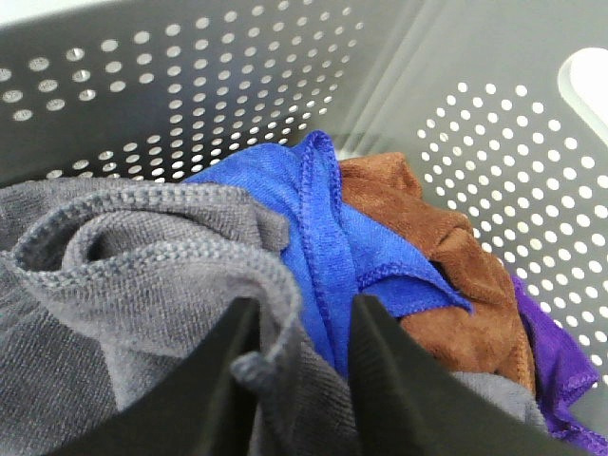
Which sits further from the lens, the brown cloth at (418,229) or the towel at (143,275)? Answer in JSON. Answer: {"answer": "brown cloth"}
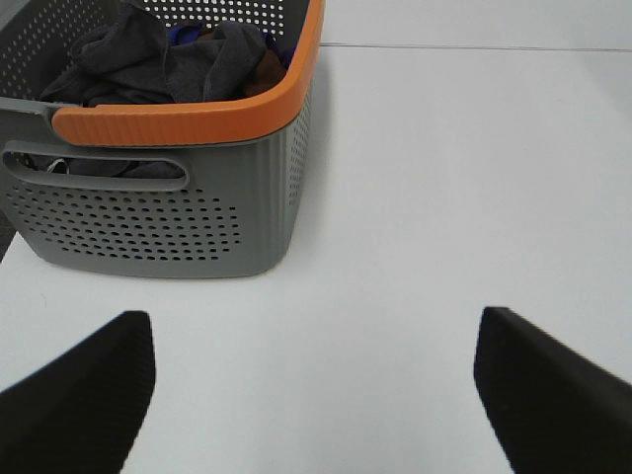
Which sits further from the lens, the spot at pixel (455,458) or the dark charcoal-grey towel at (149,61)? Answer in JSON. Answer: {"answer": "dark charcoal-grey towel at (149,61)"}
